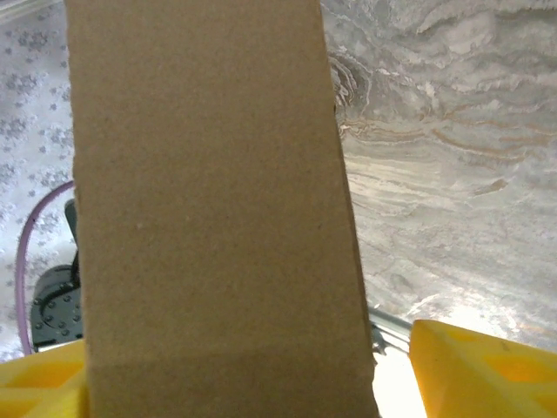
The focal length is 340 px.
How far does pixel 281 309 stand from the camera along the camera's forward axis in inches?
2.46

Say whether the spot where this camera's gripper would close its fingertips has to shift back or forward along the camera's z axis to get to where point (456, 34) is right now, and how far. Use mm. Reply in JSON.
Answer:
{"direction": "forward", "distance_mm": 74}

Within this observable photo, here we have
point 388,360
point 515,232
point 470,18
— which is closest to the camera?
point 470,18

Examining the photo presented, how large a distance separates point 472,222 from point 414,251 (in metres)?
0.079

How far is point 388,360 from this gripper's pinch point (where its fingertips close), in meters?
0.540

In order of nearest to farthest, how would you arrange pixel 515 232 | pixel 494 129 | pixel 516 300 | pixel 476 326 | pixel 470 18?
pixel 470 18, pixel 494 129, pixel 515 232, pixel 516 300, pixel 476 326

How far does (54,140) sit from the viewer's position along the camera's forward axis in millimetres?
662

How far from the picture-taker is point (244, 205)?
0.063 m

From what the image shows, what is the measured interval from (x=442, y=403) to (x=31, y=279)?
778 mm

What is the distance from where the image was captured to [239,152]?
0.210 ft

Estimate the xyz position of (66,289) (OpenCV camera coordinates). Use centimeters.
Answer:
(-21.4, 8.1, 33.9)

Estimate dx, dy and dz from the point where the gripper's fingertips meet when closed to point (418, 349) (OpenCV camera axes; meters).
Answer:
(0.034, 0.000, -0.007)

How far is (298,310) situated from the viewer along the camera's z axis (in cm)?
6.3

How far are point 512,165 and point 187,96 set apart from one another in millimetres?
193

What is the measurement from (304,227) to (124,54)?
4.7cm

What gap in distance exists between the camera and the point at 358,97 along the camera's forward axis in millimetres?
243

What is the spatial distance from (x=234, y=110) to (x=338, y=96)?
21.1 cm

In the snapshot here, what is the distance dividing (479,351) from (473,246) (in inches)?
8.06

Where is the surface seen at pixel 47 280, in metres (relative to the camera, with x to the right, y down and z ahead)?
(-0.244, 0.075, 0.353)

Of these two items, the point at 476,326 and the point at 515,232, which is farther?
the point at 476,326

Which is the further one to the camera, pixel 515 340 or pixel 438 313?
pixel 438 313

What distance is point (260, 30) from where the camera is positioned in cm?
6.5

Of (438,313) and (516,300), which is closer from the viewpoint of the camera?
(516,300)

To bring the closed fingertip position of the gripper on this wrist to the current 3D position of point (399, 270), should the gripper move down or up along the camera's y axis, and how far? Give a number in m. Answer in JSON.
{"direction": "down", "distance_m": 0.027}

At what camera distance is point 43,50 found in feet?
2.132

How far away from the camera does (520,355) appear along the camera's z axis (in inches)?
2.77

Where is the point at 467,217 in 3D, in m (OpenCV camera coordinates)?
(0.132, 0.006, 0.236)
